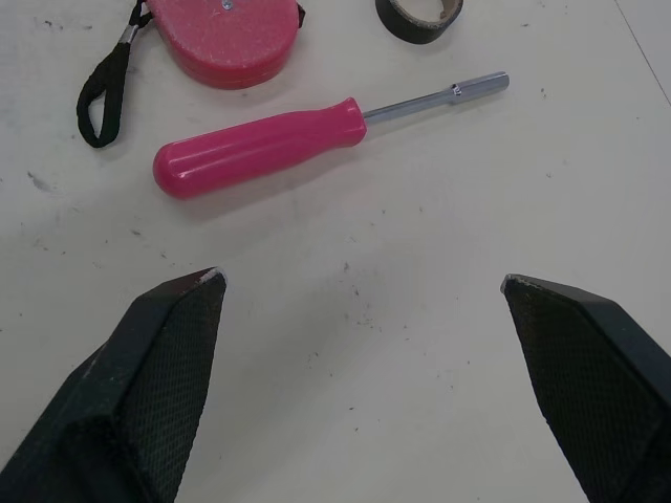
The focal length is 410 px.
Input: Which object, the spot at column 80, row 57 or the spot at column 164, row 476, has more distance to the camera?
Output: The spot at column 80, row 57.
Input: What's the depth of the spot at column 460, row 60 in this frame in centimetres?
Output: The camera is 20.6 cm from the spot at column 460, row 60.
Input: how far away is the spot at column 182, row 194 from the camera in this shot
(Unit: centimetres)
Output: Depth: 15.3 cm.
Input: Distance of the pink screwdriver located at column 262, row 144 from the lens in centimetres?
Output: Around 15.7 cm.
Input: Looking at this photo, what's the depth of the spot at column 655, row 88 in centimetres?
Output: Approximately 24.3 cm.
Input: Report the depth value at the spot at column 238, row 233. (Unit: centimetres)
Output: Approximately 16.7 cm.
